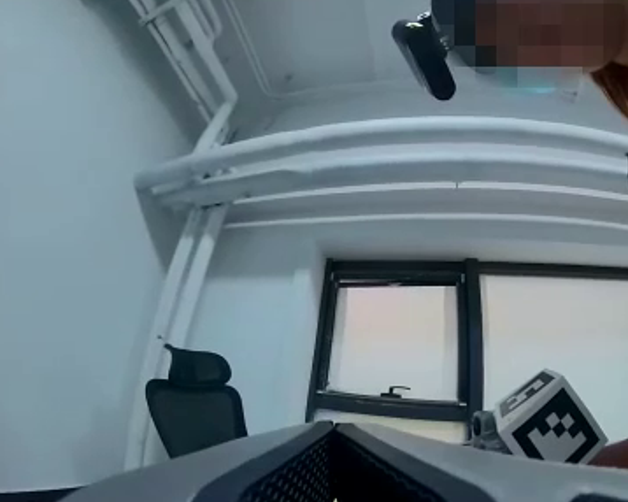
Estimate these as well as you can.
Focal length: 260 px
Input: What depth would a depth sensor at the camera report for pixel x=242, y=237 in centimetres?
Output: 182 centimetres
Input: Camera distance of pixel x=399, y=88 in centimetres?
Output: 195 centimetres
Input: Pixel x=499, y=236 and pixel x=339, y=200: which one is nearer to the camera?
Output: Pixel x=499, y=236
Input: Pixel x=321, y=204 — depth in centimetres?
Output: 165 centimetres
